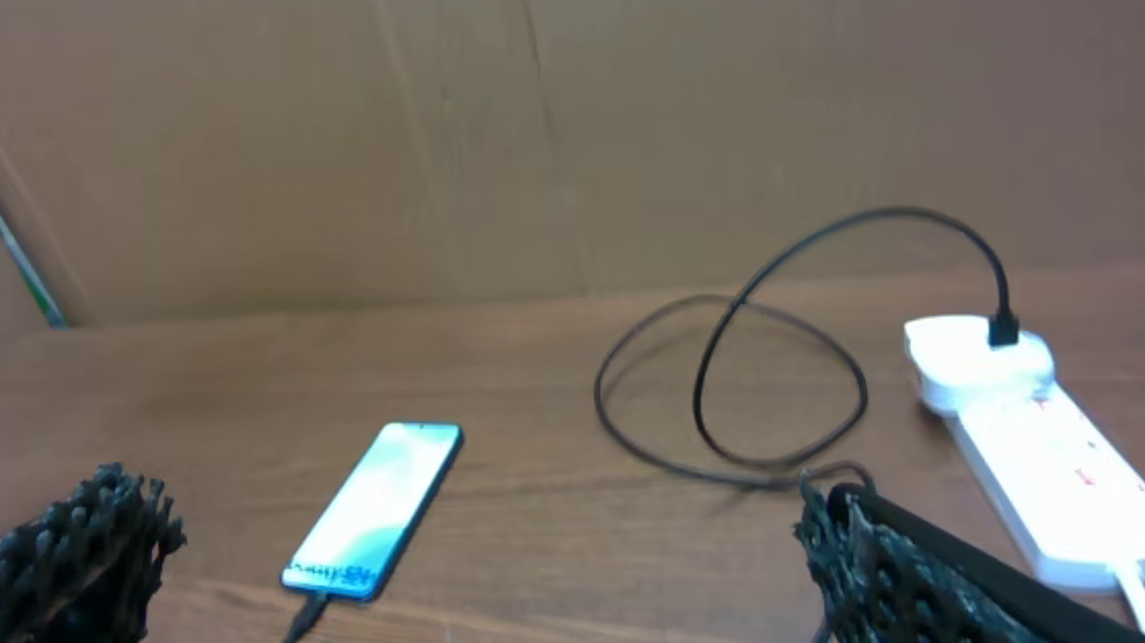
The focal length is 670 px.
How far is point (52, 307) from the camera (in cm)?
102.1
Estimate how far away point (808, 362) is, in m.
0.511
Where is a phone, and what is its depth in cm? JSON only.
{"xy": [377, 506], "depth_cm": 47.3}
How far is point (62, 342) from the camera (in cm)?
94.6
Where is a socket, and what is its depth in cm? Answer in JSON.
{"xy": [1018, 440], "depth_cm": 37.0}
